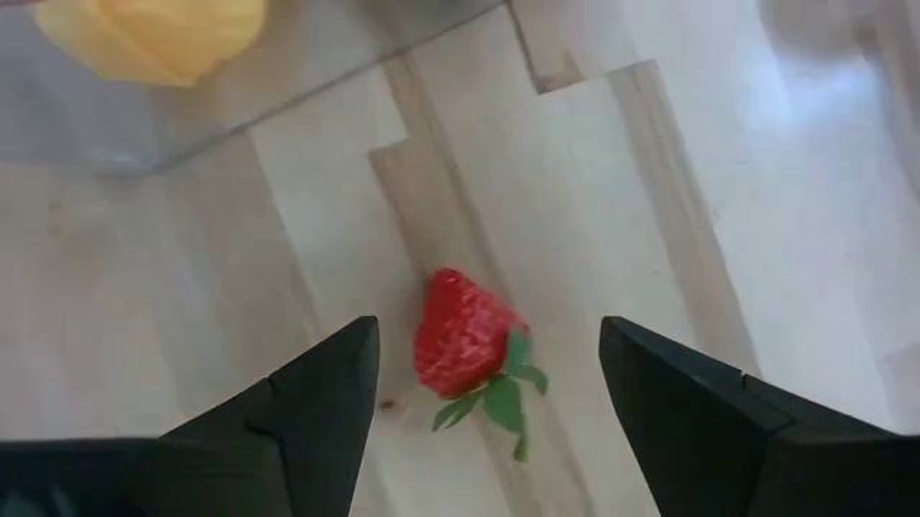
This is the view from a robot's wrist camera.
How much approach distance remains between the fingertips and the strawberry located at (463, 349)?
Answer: 0.6 cm
